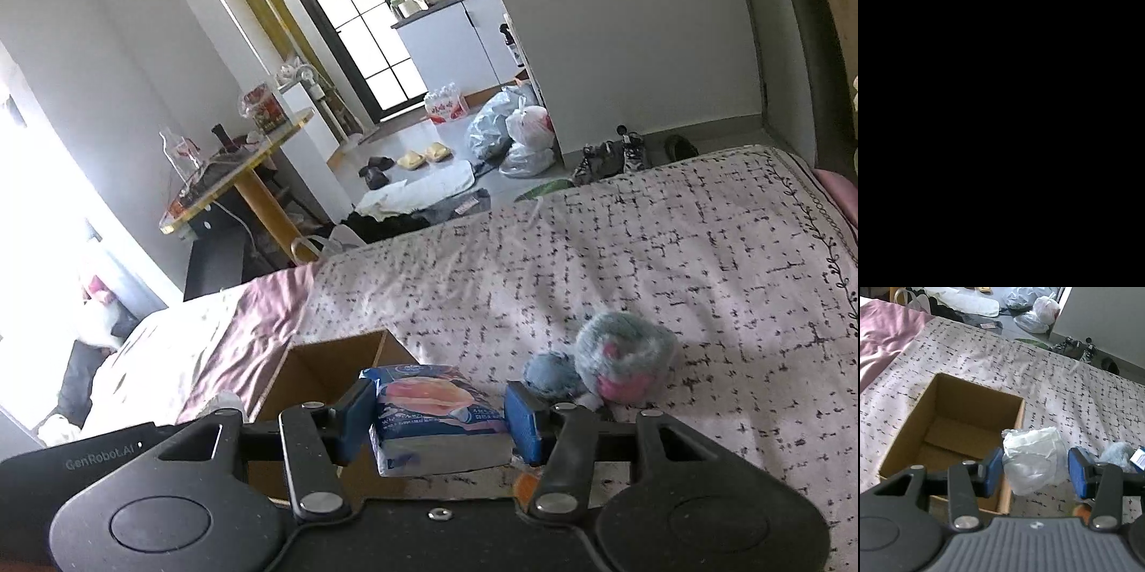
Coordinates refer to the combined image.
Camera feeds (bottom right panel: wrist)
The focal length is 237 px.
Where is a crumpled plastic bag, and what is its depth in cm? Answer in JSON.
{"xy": [1033, 461], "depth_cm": 13.5}
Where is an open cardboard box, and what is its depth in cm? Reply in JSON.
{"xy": [950, 426], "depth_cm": 38.6}
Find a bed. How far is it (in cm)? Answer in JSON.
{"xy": [1103, 388], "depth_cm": 62.3}
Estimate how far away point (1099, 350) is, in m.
1.607
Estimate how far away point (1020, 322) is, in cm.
158.6
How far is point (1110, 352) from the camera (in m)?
1.625
